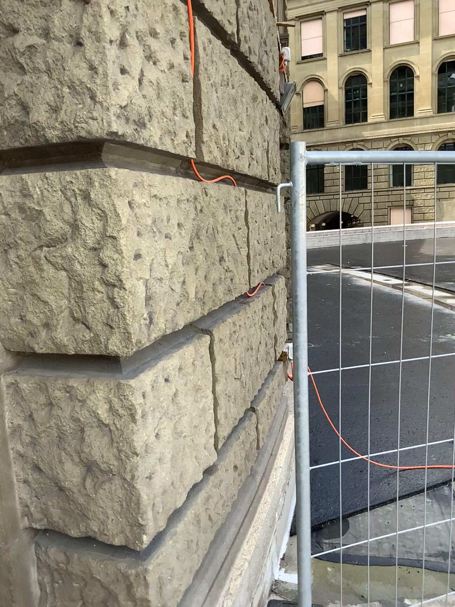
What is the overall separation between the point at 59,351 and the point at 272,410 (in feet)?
5.71

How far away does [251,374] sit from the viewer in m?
2.34

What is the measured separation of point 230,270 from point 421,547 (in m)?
1.77

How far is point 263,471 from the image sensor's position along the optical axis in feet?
8.25

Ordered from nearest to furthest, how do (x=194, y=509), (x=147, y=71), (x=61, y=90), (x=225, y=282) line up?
(x=61, y=90), (x=147, y=71), (x=194, y=509), (x=225, y=282)

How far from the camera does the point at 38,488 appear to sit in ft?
4.52

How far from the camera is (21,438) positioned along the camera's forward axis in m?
1.36

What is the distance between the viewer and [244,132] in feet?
7.44

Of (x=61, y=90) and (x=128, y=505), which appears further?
(x=128, y=505)

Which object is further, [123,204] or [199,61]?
[199,61]

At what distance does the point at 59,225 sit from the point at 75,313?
0.21m

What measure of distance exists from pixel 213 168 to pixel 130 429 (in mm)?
1014

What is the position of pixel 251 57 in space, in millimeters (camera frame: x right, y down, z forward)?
(108, -1158, 2389)

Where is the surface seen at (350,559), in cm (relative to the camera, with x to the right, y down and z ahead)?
(67, 141, 276)

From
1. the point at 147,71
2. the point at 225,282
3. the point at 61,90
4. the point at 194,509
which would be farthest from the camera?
the point at 225,282

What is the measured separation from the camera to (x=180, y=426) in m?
1.51

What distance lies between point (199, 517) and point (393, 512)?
1.63 metres

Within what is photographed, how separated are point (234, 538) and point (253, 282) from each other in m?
1.12

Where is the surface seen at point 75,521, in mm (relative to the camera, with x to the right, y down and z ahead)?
(-411, 592, 1358)

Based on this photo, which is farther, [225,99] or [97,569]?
[225,99]

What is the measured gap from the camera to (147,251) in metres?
1.30

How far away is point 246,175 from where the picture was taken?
2.28m

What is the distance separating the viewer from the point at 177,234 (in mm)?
1488
